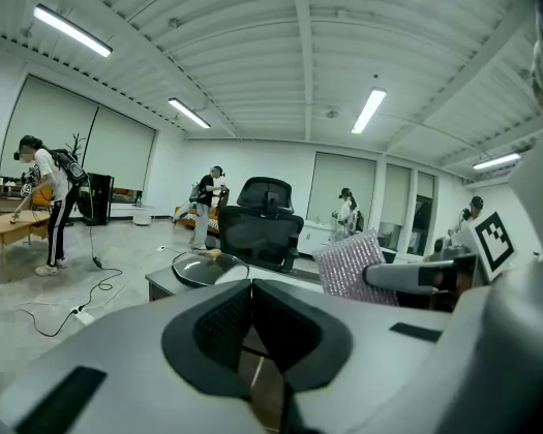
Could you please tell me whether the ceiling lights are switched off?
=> No, they are on.
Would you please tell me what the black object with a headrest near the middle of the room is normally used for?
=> It is an office chair, normally used for sitting at a desk.
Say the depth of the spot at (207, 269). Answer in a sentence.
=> In this image, the depth of the spot at (207, 269) is roughly 0.55 metres.
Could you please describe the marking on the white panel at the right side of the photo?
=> It has a black-and-white square marker pattern, like a fiducial tag.
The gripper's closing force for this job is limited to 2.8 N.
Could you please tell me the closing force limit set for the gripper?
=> The gripper's closing force is limited to 2.8 N.
